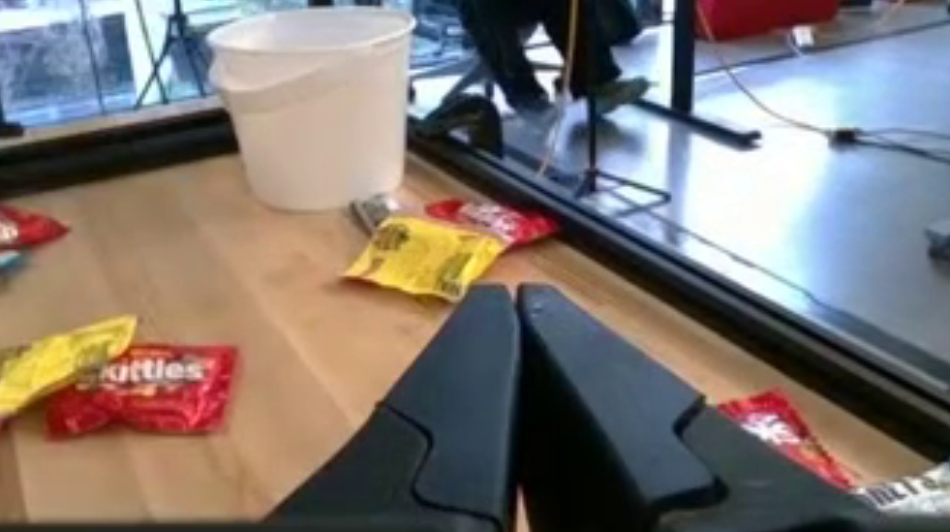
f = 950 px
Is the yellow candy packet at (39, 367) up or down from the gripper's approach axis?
down

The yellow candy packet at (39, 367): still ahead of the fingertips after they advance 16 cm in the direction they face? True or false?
true

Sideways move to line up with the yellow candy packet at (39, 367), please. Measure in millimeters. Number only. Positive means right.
-198

